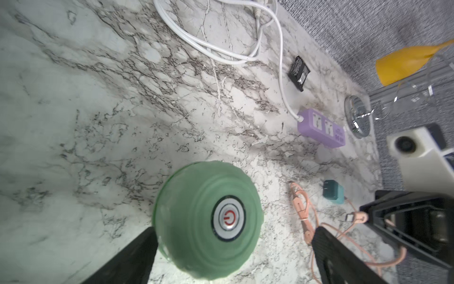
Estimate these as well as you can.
At which pixel can you see a teal cube charger, and how far away, in millimetres? If something is missing from the image, reply "missing".
x=333, y=193, 353 mm
At which pixel can you see the purple power strip, and how far away, in millimetres? If something is missing from the image, reply "missing".
x=320, y=129, 362 mm
